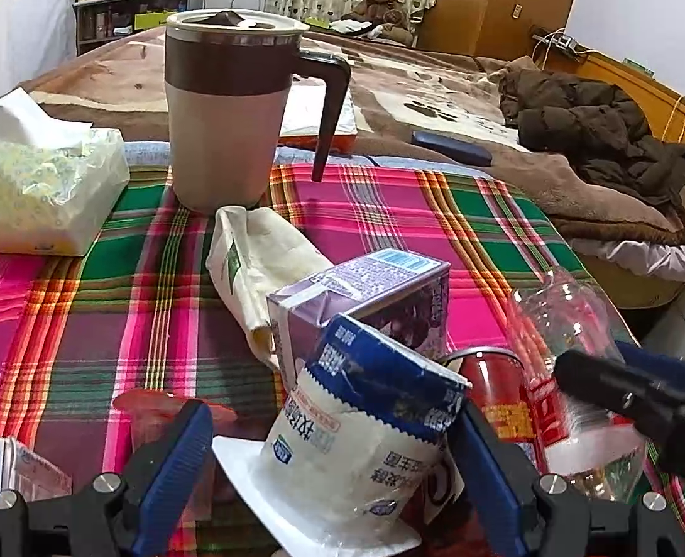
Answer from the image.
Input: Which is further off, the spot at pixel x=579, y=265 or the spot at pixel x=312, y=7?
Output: the spot at pixel x=312, y=7
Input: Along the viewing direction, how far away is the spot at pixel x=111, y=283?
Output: 19.0 centimetres
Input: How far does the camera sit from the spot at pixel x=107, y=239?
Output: 21.6 centimetres
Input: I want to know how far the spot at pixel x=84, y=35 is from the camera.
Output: 148.9 centimetres
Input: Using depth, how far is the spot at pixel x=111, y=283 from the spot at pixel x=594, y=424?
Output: 24.5 centimetres
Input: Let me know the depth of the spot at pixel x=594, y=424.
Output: 12.1 centimetres
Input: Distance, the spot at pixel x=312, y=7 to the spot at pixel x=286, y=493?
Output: 259.8 centimetres
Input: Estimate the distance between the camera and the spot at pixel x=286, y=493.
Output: 9.1 centimetres
